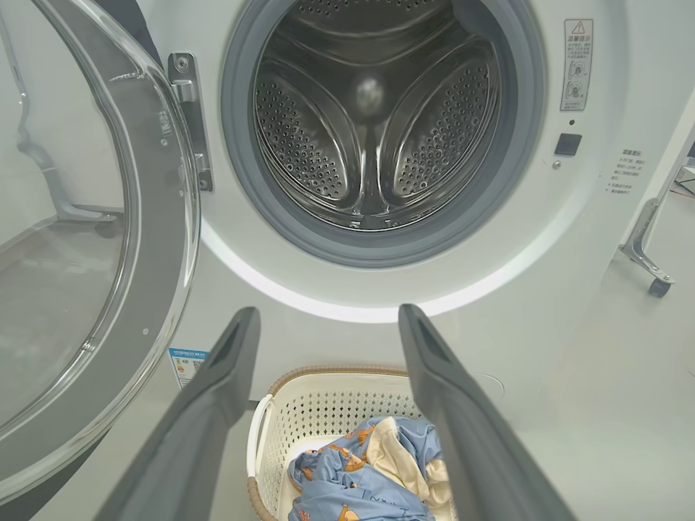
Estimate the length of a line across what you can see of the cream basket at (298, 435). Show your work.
Real span ~ 21.8 cm
Edges: (247, 475), (387, 367)
Span in the image = sqrt((387 - 247)**2 + (475 - 367)**2) = 177 px
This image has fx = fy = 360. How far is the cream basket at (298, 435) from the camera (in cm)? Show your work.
Distance from the camera = focal length * real span / span in the image = 360 * 21.8 / 177 = 44.3 cm
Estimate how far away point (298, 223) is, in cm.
42.1
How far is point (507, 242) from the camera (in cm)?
41.2
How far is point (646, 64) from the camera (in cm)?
29.4
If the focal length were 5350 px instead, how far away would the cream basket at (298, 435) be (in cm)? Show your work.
Distance from the camera = focal length * real span / span in the image = 5350 * 21.8 / 177 = 658.9 cm
